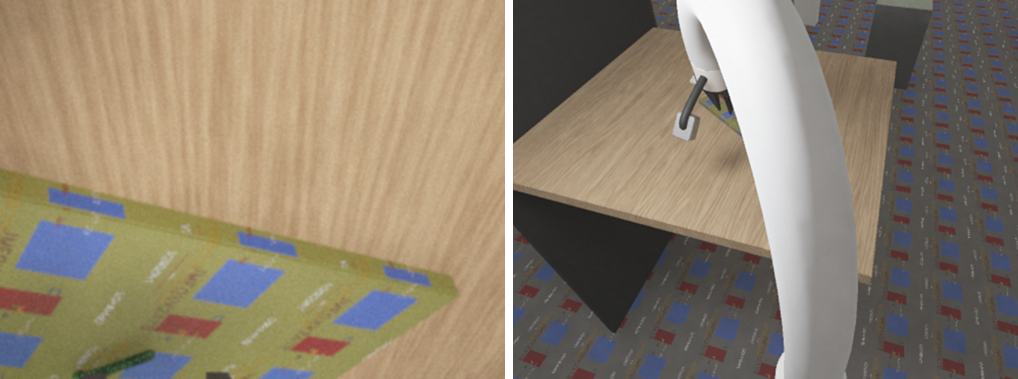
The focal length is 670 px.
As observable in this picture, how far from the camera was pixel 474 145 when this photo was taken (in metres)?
0.236

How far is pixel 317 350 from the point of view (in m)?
0.311

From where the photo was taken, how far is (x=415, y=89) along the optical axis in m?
0.210

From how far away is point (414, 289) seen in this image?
0.284 meters

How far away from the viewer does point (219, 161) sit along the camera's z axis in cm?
21.5

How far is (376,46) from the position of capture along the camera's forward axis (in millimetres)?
195

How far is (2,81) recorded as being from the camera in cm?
17.4

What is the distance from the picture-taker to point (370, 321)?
0.299 m

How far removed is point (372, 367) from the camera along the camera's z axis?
0.364 meters
